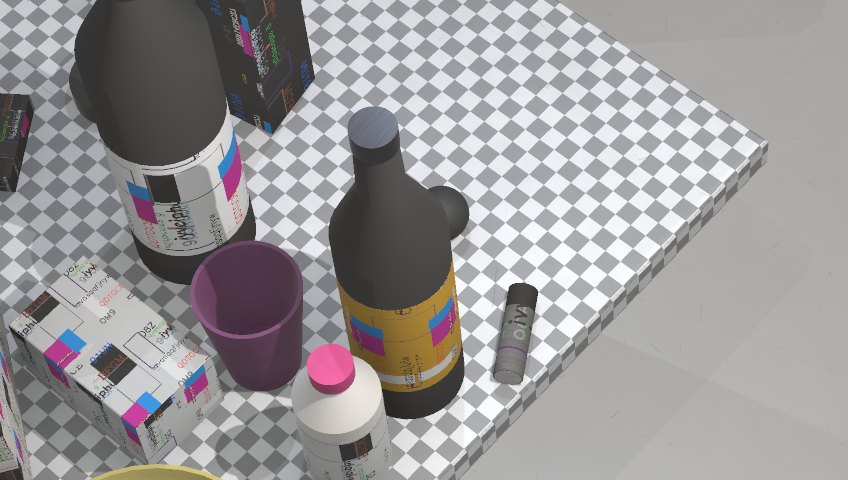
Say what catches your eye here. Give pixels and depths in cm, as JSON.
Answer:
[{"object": "cup", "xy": [252, 305], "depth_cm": 170.4}]

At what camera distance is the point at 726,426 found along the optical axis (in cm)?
261.7

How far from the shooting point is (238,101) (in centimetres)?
179.9

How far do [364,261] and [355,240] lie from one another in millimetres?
15

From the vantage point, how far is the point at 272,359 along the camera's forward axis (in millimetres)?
1654

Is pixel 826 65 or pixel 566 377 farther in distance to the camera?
pixel 826 65

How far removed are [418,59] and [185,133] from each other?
29.4 cm

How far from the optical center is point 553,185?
1772 mm

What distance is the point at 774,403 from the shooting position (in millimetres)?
2627

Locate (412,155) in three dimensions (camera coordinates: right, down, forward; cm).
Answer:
(-0.8, -6.2, 179.4)

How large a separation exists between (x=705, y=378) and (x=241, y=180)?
1057mm

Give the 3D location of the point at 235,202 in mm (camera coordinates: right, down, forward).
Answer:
(-131, -26, 1700)

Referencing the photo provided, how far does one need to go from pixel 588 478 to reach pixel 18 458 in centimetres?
107.6

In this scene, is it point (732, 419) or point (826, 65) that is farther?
point (826, 65)

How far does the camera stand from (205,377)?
165.6 centimetres

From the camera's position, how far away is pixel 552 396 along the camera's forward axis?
265.0cm

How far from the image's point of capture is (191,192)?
1651 millimetres

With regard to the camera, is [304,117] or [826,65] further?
[826,65]
